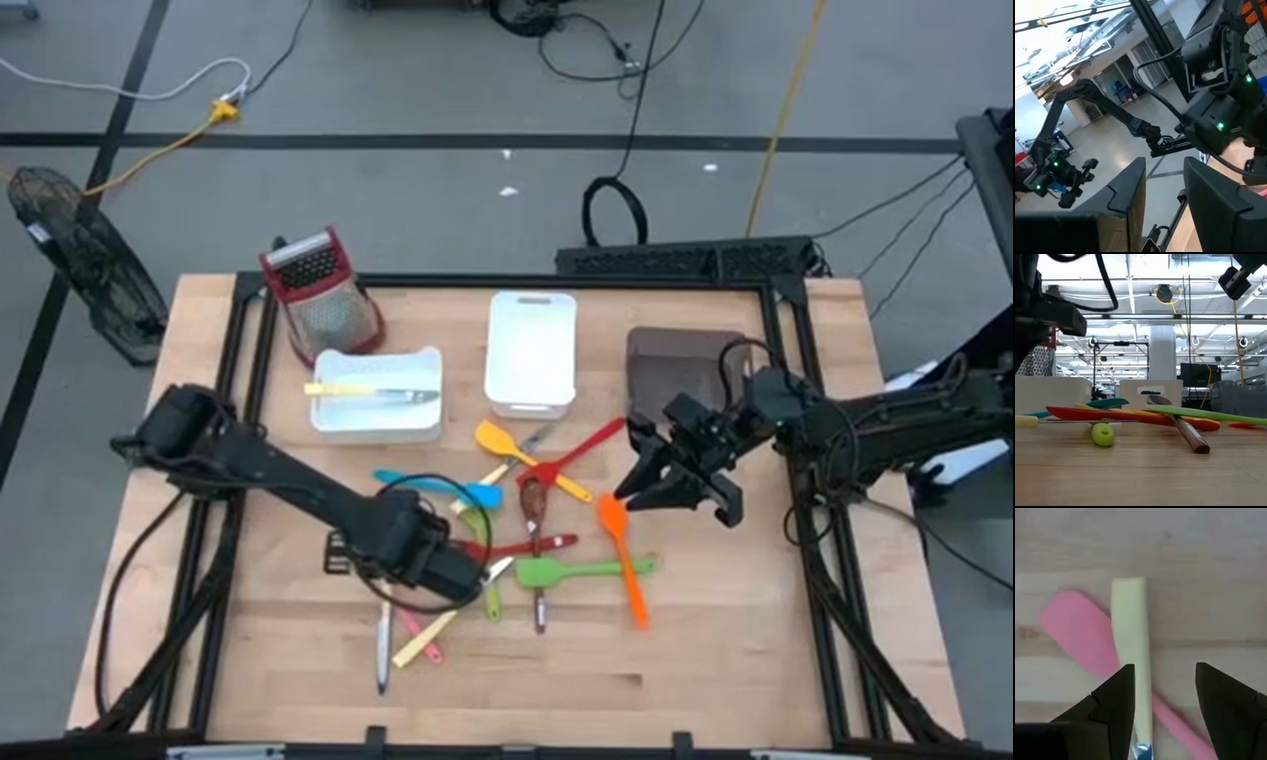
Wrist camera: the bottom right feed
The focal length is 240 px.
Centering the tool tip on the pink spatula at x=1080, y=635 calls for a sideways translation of 0.049 m left.
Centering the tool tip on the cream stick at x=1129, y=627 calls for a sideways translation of 0.017 m left.
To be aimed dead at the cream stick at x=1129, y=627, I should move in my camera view up.
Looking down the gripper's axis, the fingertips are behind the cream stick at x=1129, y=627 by 0.031 m.
